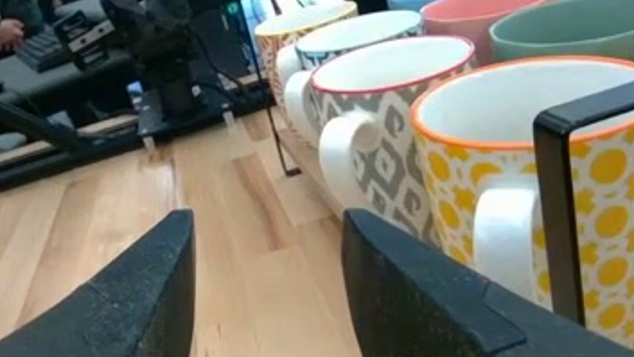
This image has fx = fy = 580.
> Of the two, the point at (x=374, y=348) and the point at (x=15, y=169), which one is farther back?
The point at (x=15, y=169)
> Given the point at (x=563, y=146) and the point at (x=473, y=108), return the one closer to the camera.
The point at (x=563, y=146)
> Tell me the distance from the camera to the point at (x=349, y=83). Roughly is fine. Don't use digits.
Two hundred ninety-one millimetres
